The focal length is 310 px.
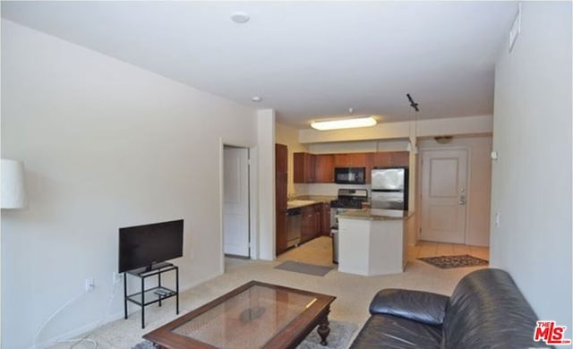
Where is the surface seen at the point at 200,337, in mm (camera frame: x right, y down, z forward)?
(-562, 1063, 2000)

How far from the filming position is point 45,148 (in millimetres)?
2576

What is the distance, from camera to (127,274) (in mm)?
3223

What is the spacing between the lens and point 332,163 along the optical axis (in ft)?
25.2

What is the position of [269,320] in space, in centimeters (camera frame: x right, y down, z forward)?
(-13, 109, 229)

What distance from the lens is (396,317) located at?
233 centimetres

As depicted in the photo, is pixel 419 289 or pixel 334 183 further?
pixel 334 183

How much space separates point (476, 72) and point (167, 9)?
318cm

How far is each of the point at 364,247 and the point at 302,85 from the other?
2.53 m

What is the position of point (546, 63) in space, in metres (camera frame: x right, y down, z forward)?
(1.25, -0.53, 1.48)

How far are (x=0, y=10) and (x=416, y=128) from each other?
6.11m

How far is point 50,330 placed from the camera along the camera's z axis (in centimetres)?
259

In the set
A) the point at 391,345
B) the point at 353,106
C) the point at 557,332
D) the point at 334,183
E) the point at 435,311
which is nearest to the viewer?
the point at 557,332

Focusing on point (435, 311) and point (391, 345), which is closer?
point (391, 345)

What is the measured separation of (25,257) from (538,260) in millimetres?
3448

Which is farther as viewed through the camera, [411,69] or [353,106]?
[353,106]

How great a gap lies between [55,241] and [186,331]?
1.50 m

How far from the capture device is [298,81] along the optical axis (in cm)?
376

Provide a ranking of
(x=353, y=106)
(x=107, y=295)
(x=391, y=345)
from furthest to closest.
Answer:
1. (x=353, y=106)
2. (x=107, y=295)
3. (x=391, y=345)

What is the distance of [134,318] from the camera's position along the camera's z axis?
3.16m

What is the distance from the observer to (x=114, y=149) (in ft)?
10.2

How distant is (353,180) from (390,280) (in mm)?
3310

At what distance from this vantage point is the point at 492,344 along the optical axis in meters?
1.29
